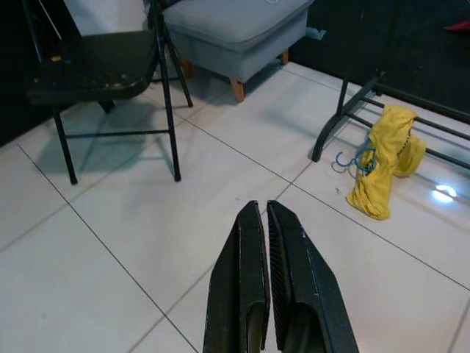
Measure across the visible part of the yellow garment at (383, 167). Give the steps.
True size ~ 36.8 cm
Edge pixels: (362, 211), (412, 111)
Apparent size = sqrt((412 - 362)**2 + (211 - 111)**2) = 112 px
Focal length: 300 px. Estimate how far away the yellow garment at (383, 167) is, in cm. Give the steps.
Distance = focal length * true size / apparent size = 300 * 36.8 / 112 = 98.6 cm
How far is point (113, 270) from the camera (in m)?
0.868
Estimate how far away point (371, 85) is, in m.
1.082
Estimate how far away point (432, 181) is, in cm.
97.3
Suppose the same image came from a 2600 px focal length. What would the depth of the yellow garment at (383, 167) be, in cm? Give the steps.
Distance = focal length * true size / apparent size = 2600 * 36.8 / 112 = 854.3 cm
